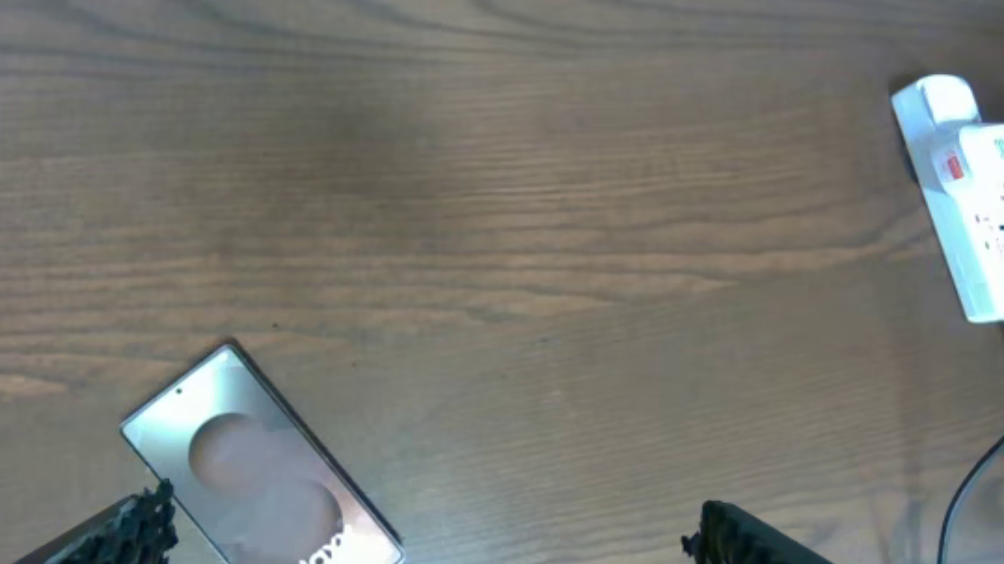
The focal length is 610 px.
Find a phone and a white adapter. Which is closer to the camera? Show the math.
Phone: pixel (306, 544), depth ≈ 34.4 cm
White adapter: pixel (973, 155), depth ≈ 45.0 cm
Compare the depths: 34.4 < 45.0
Closer to the camera: phone
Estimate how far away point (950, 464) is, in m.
0.457
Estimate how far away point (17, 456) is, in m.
0.328
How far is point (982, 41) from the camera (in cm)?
55.9
